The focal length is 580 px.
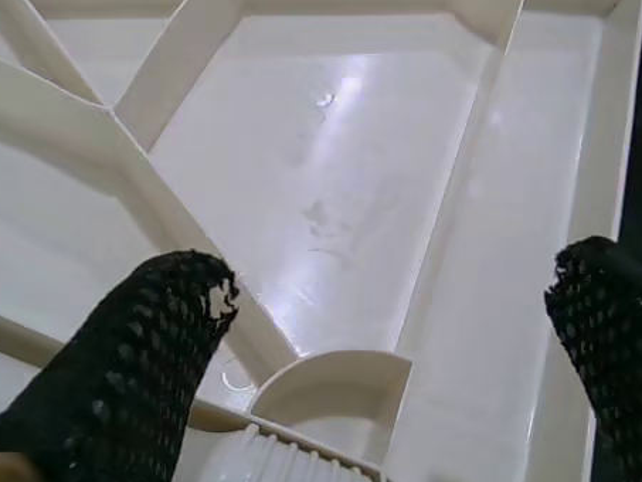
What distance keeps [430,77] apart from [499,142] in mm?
43

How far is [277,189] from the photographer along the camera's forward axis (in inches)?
7.70

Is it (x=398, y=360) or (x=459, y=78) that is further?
(x=459, y=78)

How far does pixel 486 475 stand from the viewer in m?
0.15

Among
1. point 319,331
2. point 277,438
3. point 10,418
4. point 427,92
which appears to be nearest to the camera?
point 10,418

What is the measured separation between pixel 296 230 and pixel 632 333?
12.3cm

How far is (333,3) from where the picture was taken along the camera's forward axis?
0.813 feet

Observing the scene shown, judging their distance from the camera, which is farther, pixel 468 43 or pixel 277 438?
pixel 468 43

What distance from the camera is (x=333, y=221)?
191mm

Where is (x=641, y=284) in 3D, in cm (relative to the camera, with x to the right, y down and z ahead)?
(4.4, 0.6, 7.7)

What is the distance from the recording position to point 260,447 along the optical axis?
0.12 meters

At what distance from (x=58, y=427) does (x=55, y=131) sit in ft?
0.49

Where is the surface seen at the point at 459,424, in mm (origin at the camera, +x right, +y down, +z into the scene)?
(38, 50, 155)

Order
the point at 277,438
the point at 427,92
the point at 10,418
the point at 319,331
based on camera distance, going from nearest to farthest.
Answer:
the point at 10,418 < the point at 277,438 < the point at 319,331 < the point at 427,92

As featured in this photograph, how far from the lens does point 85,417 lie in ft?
0.20

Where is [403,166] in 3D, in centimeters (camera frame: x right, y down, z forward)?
(3.0, -2.7, 20.9)

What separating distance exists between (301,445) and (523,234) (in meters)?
0.11

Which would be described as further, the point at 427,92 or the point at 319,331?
the point at 427,92

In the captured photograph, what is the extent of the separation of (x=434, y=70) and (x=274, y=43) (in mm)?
67

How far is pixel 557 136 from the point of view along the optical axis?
0.737ft

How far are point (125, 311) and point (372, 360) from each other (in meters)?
0.08

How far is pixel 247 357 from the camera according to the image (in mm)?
157

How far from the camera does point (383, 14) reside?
0.25 m
